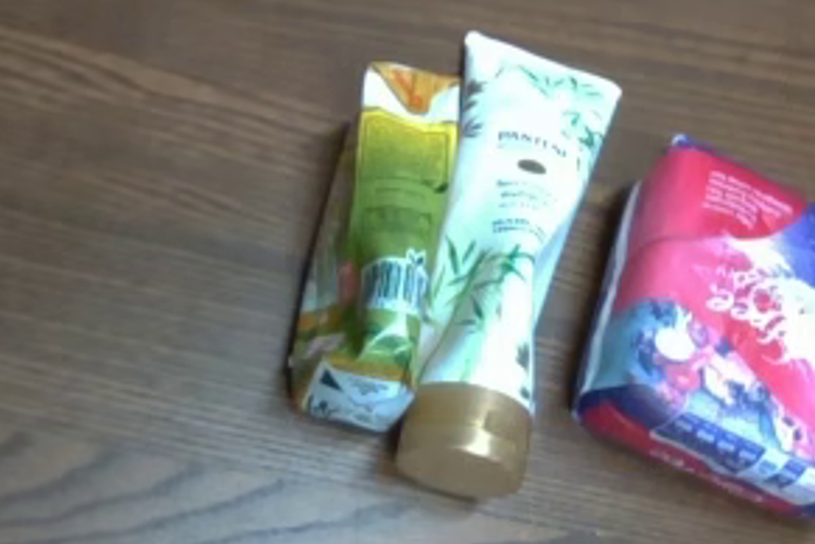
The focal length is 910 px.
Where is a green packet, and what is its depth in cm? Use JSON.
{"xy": [368, 290], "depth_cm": 31.1}
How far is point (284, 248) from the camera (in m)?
0.373
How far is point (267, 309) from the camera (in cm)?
36.3
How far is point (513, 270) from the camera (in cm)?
34.2
